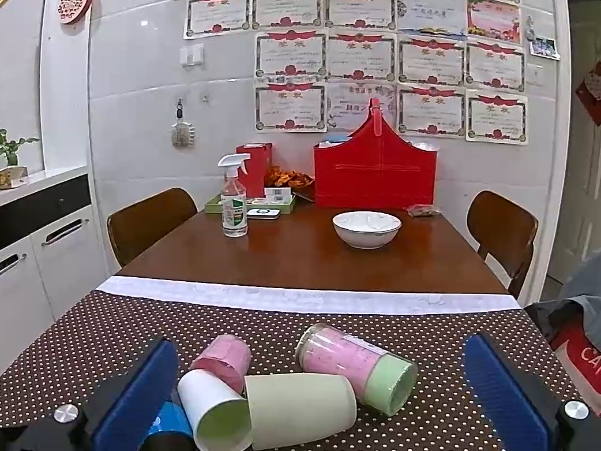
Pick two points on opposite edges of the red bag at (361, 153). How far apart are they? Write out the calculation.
True size: about 42.3 cm
Opposite edges: (313, 153), (436, 155)
Apparent size = sqrt((436 - 313)^2 + (155 - 153)^2) = 123 px
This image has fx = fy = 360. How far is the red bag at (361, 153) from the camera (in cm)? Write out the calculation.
Depth = focal length * true size / apparent size = 360 * 42.3 / 123 = 123.8 cm
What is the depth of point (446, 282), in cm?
69.1
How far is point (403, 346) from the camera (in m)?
0.501
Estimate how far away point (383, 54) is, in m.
1.226
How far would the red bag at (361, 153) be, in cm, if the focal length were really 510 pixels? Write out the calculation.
Depth = focal length * true size / apparent size = 510 * 42.3 / 123 = 175.4 cm
